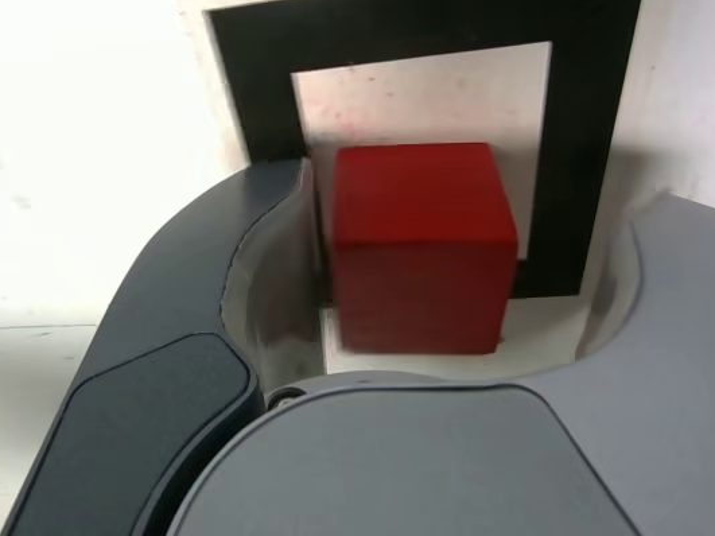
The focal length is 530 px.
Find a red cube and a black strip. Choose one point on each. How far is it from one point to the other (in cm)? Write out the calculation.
Red cube: pixel (426, 236), depth ≈ 11.2 cm
Black strip: pixel (578, 3), depth ≈ 11.6 cm
Gap in the image plane ≈ 6.3 cm
Depth gap = 11.6 - 11.2 = 0.4 cm
Distance = sqrt(gap in the image plane^2 + depth gap^2) = sqrt(6.3^2 + 0.4^2) = 6.3 cm
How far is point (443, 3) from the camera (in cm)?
11.9
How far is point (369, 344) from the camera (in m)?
0.131
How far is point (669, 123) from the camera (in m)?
0.132
